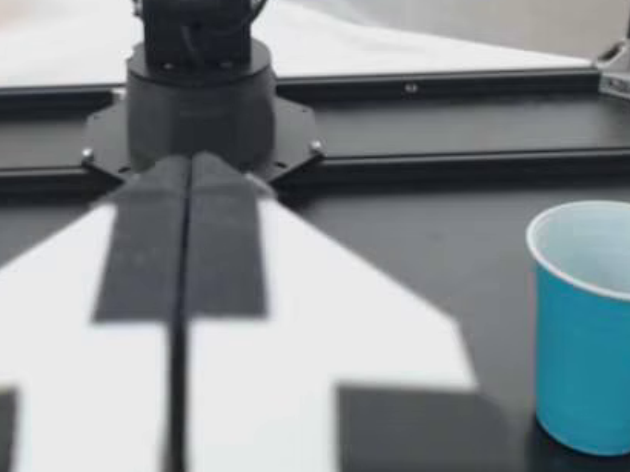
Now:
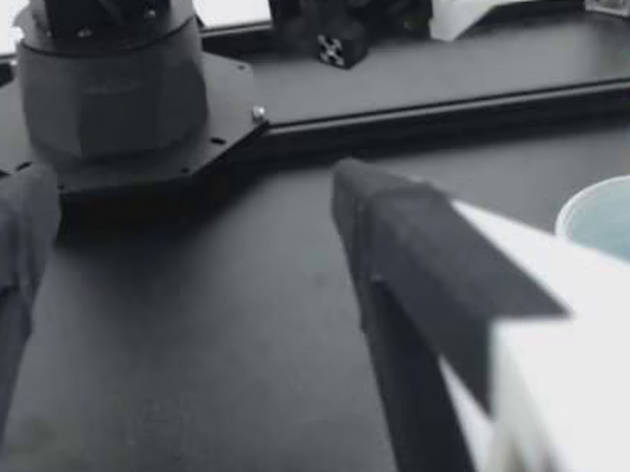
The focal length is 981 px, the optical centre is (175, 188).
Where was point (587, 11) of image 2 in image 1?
[602, 93]
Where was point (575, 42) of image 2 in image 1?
[589, 116]
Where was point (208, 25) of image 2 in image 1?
[281, 75]
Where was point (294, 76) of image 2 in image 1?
[347, 122]
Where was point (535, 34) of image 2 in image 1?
[555, 107]
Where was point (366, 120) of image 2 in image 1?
[403, 161]
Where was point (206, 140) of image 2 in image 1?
[271, 163]
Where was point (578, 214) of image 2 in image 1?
[547, 226]
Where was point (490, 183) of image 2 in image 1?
[499, 218]
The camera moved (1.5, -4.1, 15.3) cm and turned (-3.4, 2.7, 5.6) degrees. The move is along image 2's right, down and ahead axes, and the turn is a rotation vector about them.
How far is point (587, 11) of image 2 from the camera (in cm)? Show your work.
In image 1: (602, 93)
Lens distortion: small
Without the rotation = (602, 93) rotated by (3.4, -2.7, -5.6) degrees = (538, -2)
Parallax in x = 538 - 587 = -49 px
Pixels from centre = 538 - 175 = 363 px
Depth = (focal length * move right - pixels from centre * move ahead) / parallax = (981 * 1.5 - 363 * 15.3) / (-49) = (1471.5 - 5553.9) / (-49) = -4082.4 / (-49) = 83.3 cm
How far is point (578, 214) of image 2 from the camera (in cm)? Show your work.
In image 1: (547, 226)
Lens distortion: small
Without the rotation = (547, 226) rotated by (3.4, -2.7, -5.6) degrees = (494, 134)
Parallax in x = 494 - 578 = -84 px
Pixels from centre = 494 - 175 = 319 px
Depth = (focal length * move right - pixels from centre * move ahead) / parallax = (981 * 1.5 - 319 * 15.3) / (-84) = (1471.5 - 4880.7) / (-84) = -3409.2 / (-84) = 40.6 cm
